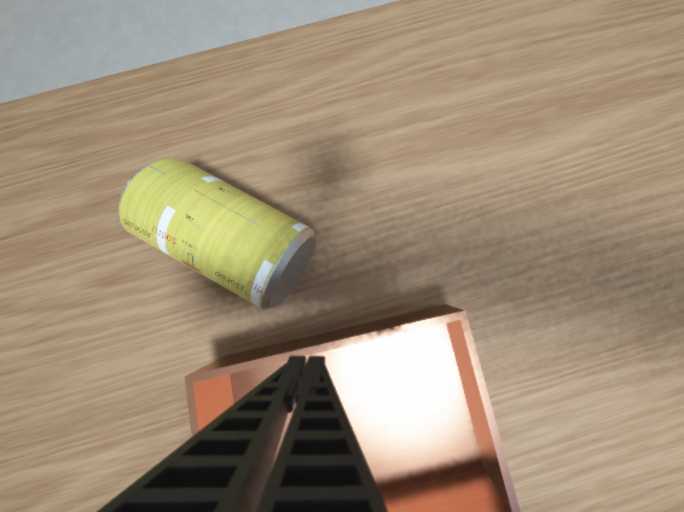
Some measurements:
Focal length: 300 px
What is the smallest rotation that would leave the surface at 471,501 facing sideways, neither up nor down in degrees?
0 degrees.
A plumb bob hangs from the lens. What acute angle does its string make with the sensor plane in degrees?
83 degrees.
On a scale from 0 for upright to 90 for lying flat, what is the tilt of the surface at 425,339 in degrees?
90 degrees.
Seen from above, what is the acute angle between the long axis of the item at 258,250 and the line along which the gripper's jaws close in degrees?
28 degrees.
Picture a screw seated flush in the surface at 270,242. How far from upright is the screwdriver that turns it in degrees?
20 degrees.
